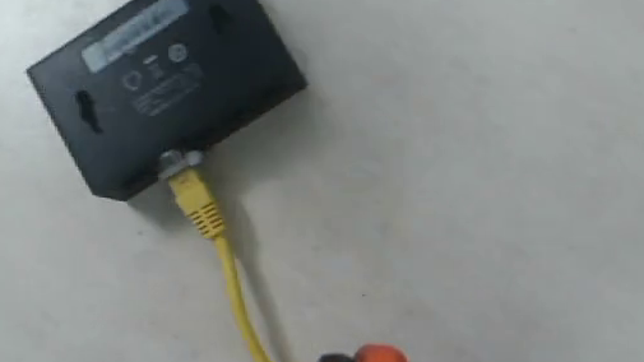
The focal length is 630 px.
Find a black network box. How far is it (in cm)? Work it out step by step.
Pixel: (189, 61)
Edge pixels: (64, 140), (265, 13)
Span in the image = √((265 − 64)² + (140 − 13)²) = 238 px
Real span ≈ 8.4 cm
Distance from the camera = focal length × real span ÷ span in the image = 630 × 8.4 ÷ 238 = 22.2 cm
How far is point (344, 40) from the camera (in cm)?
23.7
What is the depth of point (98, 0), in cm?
25.2
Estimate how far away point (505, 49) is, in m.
0.229
